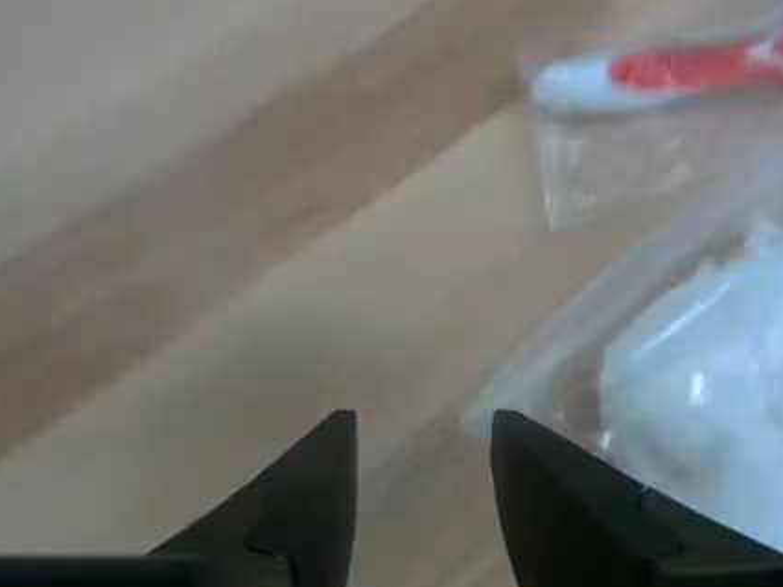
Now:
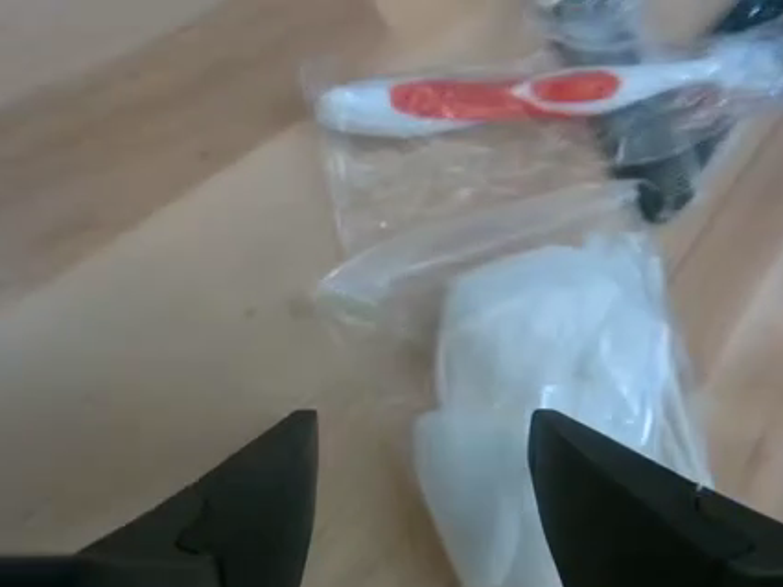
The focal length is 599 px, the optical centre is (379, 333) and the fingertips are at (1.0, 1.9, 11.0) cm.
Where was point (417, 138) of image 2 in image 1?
[636, 112]
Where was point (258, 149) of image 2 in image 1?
[474, 133]
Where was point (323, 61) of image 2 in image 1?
[542, 40]
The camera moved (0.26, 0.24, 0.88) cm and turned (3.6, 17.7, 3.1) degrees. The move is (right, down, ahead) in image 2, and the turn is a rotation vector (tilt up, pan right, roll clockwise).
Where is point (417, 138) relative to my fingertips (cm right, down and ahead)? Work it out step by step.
Match in image 1: (636, 112)
Lens distortion: small, but there's too little parallax to triangulate reliably
Depth: about 14.1 cm
Right of the camera = (x - centre x) * depth / focal length = (417 - 379) * 14.1 / 599 = 0.9 cm
Down from the camera = (y - centre y) * depth / focal length = (138 - 333) * 14.1 / 599 = -4.6 cm
From the fingertips = (right, down, depth) - fingertips = (0.9, -4.6, 14.1) - (1.0, 1.9, 11.0) = (-0.1, -6.5, 3.1) cm
Between the fingers? no
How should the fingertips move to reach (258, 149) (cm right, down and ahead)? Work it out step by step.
Match in image 1: (474, 133)
Lens distortion: small
With the camera's turn undone = (474, 133) rotated by (-3.6, -17.7, -3.1) degrees = (278, 174)
Parallax in y = 174 - 149 = 25 px
Pixels from centre = 174 - 333 = -159 px
Depth = (focal length * move down - pixels from centre * move ahead) / parallax = (599 * 0.24 - (-159) * 0.88) / 25 = (143.76 - (-139.92)) / 25 = 283.68 / 25 = 11.3 cm
Right of the camera = (x - centre x) * depth / focal length = (258 - 379) * 11.3 / 599 = -2.3 cm
Down from the camera = (y - centre y) * depth / focal length = (149 - 333) * 11.3 / 599 = -3.5 cm
From the fingertips = (right, down, depth) - fingertips = (-2.3, -3.5, 11.3) - (1.0, 1.9, 11.0) = (-3.3, -5.4, 0.3) cm
Between the fingers? no
